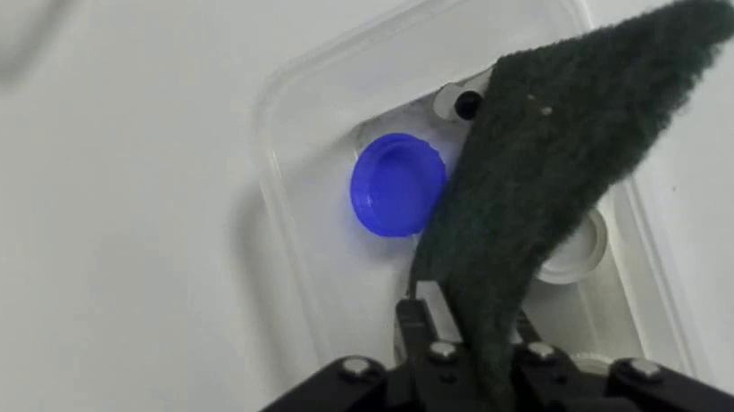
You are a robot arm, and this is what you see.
- the point at <726, 259> depth (from camera): 22.5cm
- the point at <15, 58> range from camera: 38.6cm
- camera range to the point at <204, 207>: 32.9cm
- the point at <246, 331> z distance from camera: 32.2cm
- the point at <162, 276> distance from lens: 34.5cm
- true distance the point at <15, 58> to the point at <117, 267>: 14.1cm
- measured depth of the point at <117, 267>: 35.9cm
- the point at <210, 218> range from camera: 32.8cm
